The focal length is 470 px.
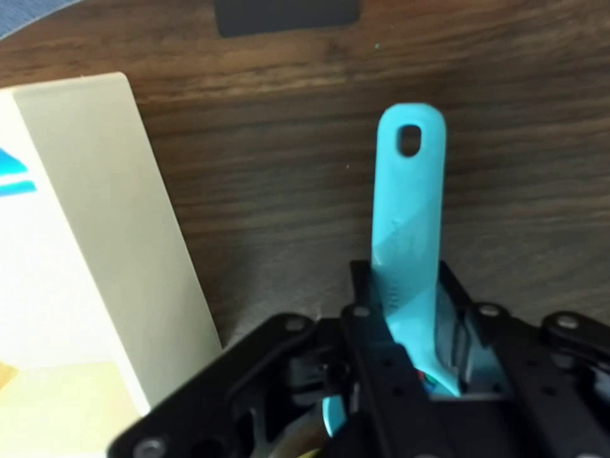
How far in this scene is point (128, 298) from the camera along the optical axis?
16.1 centimetres

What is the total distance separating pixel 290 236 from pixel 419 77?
0.265ft

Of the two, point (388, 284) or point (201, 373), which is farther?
point (388, 284)

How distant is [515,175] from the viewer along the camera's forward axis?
173 millimetres

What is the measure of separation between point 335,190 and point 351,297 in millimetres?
50

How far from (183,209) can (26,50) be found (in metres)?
0.08

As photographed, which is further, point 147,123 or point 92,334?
point 92,334

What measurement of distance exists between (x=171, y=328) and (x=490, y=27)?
0.521 ft

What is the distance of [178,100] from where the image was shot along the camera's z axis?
18.2 cm

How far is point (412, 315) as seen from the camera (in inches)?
6.02

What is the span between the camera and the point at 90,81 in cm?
15.9

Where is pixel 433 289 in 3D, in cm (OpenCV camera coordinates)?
(4.2, 2.0, 15.2)

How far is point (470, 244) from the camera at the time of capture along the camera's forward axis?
186 millimetres

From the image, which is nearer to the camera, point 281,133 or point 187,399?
point 187,399

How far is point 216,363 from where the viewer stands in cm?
10.5

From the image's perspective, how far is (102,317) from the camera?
150mm

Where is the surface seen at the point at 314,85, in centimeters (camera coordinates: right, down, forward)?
(0.3, -5.3, 17.1)
